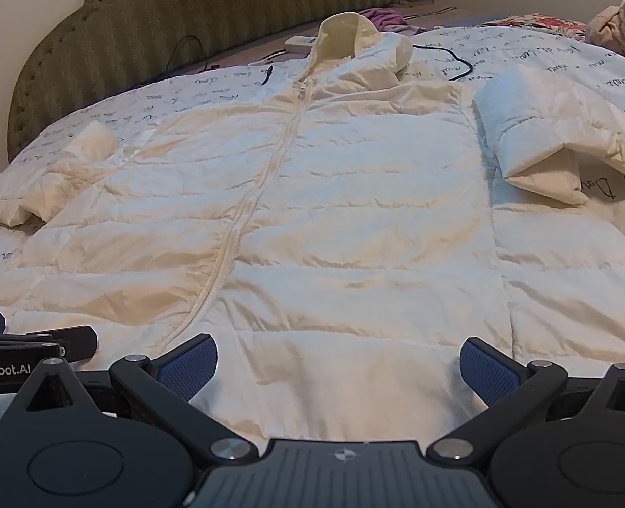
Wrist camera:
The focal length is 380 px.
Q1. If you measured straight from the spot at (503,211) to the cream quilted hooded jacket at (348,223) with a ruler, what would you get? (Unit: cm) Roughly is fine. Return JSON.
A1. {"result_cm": 10}

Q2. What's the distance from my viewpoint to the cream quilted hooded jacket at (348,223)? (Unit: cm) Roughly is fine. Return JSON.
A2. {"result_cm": 24}

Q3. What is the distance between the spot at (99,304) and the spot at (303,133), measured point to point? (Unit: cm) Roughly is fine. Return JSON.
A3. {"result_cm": 25}

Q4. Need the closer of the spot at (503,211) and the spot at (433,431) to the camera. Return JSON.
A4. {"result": "spot at (433,431)"}

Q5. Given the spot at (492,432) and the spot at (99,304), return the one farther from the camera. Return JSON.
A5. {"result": "spot at (99,304)"}

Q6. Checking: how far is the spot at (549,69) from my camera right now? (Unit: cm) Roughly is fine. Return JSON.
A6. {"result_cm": 41}

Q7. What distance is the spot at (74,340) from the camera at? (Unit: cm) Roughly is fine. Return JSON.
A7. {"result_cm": 16}

